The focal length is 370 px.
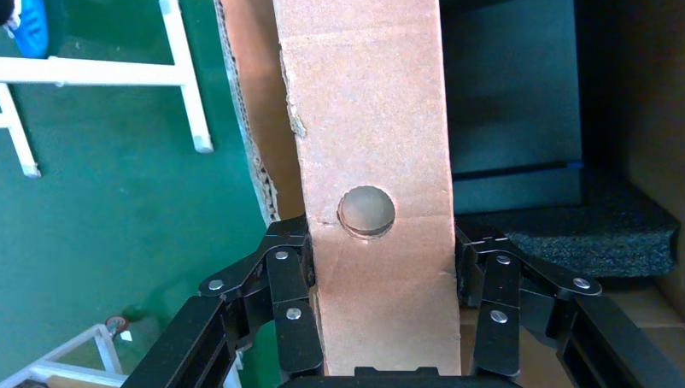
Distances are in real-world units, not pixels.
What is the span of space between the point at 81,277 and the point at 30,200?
1.472ft

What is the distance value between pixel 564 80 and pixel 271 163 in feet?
1.08

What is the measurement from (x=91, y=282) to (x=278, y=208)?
208.3 centimetres

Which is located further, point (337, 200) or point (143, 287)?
point (143, 287)

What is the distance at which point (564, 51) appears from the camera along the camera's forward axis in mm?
376

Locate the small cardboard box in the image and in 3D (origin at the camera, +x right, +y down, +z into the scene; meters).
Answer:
(377, 137), at (0.012, -0.020, 0.130)

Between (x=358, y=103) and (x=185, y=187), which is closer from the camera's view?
(x=358, y=103)

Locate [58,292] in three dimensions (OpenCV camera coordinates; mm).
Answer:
(-1542, 536, 2002)

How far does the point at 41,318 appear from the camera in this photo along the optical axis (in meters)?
2.14

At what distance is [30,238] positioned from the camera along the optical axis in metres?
1.93

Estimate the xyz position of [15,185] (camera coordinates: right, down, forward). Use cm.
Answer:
(-161.1, -4.4, 183.0)

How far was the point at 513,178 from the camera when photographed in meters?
0.40

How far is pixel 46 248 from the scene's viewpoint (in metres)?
1.90

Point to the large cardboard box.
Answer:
(244,94)

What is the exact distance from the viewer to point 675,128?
0.30m

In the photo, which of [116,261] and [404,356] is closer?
[404,356]

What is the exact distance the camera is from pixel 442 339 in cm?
14.4

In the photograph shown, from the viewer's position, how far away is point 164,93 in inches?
52.44

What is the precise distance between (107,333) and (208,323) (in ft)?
6.52
